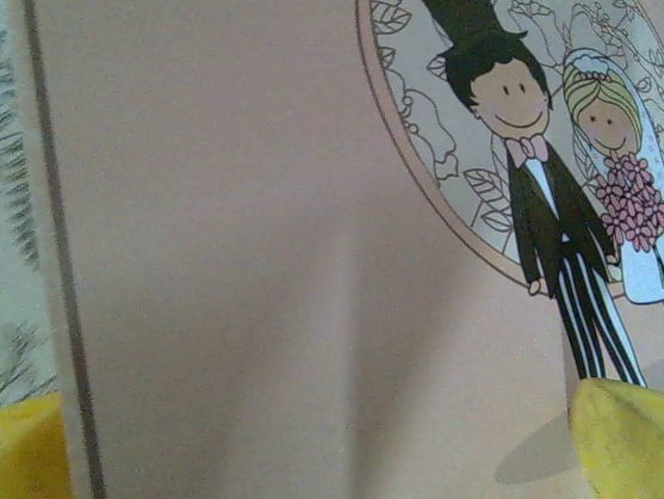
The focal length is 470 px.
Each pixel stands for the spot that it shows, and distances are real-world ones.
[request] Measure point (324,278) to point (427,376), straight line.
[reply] 2.7 centimetres
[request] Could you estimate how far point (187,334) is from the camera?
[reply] 7.6 centimetres
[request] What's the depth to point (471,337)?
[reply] 9.3 centimetres
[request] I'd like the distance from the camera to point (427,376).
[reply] 8.8 centimetres
